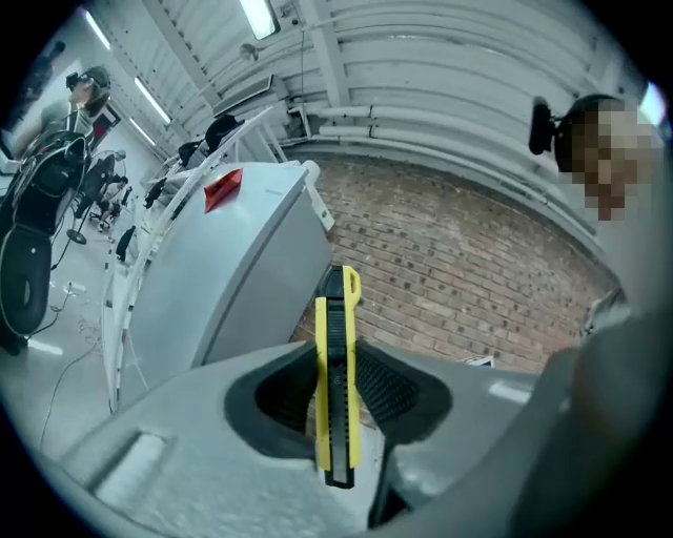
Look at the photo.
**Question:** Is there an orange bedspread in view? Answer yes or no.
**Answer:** no

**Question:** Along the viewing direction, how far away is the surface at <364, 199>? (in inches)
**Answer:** Roughly 42.6 inches.

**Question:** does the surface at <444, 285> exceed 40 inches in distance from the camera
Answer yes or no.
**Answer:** no

